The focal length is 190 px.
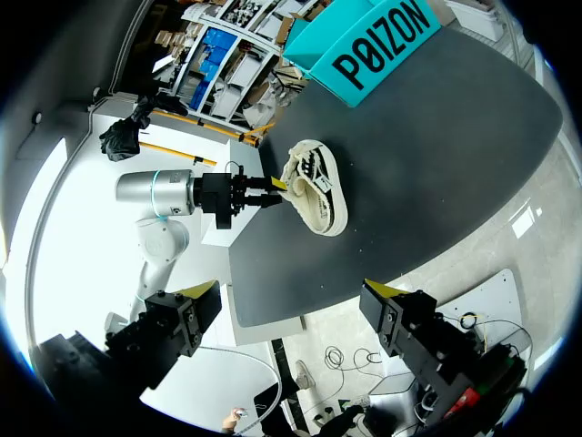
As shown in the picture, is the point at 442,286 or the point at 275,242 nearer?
the point at 275,242

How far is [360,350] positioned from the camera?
966 mm

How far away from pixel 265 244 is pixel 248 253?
4.89 inches

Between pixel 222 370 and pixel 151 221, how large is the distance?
5.167 ft

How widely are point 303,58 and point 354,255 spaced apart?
2.041 feet

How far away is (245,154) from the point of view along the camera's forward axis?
28.18 inches

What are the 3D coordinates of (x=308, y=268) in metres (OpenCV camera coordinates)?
(0.039, 0.122, 0.443)

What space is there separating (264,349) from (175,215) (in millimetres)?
1711

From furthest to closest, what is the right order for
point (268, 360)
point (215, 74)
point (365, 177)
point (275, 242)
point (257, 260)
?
point (215, 74) > point (268, 360) > point (257, 260) > point (275, 242) > point (365, 177)

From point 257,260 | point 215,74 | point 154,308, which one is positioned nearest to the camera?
point 154,308

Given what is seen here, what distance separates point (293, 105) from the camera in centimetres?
63.9

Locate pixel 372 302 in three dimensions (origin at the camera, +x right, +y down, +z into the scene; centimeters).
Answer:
(4.3, 4.6, 9.0)

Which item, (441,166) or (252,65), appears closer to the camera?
(441,166)

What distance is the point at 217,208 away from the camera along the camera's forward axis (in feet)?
1.101

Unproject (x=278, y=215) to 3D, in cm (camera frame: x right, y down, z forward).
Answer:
(-4.1, -0.4, 58.0)

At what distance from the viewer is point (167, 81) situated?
2.049 metres

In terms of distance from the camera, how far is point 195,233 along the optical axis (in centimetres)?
160.4

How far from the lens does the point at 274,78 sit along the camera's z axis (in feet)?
6.190

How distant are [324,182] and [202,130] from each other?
7.836 feet

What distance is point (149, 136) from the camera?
1.616 metres

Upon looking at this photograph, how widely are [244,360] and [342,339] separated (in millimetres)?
913

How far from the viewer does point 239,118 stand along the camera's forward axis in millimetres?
2545

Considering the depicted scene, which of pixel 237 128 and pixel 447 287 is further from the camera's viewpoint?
pixel 237 128
